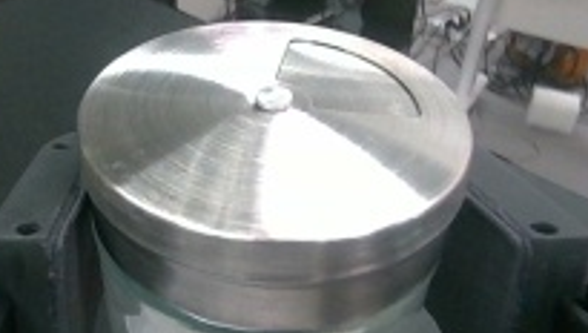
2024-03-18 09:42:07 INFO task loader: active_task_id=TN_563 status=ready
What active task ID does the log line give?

TN_563

Compute the depth of the brushed-metal lid near (276, 153) in camera coordinates. Use cm. Just the number.

7.9

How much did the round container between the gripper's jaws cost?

Can't tell from the photo.

camera to the surface at (222, 38) distance pls
Use cm. Just the number.

11.0

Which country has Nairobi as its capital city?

Nairobi is the capital of Kenya.

The surface at (411, 18) vs the surface at (572, 291): how much deeper into the scene is the first? Use cm. Just the number.

205.7

how far away is the brushed-metal lid near (276, 153) from the surface at (179, 268)
Use cm. Just the number.

1.9

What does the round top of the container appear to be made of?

It appears to be made of brushed metal, such as stainless steel.

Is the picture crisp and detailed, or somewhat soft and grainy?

The picture is somewhat soft and grainy.

